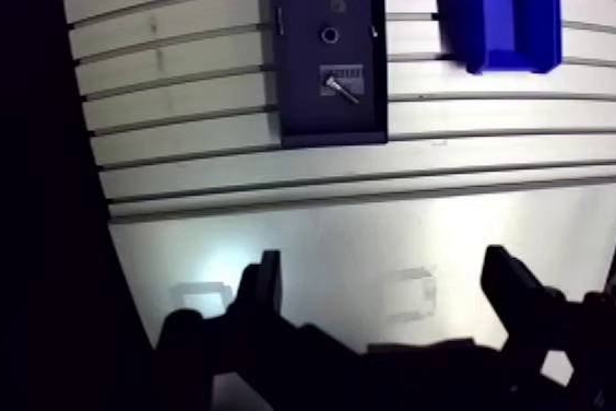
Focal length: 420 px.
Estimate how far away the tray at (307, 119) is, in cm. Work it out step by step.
Physical span ≈ 12.5 cm
Edges: (276, 74), (385, 69)
Span in the image = √((385 − 276)² + (74 − 69)²) = 109 px
Distance = focal length × physical span ÷ span in the image = 420 × 12.5 ÷ 109 = 48.2 cm
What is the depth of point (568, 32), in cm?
43.8
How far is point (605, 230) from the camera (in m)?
0.55
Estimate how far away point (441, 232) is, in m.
0.55
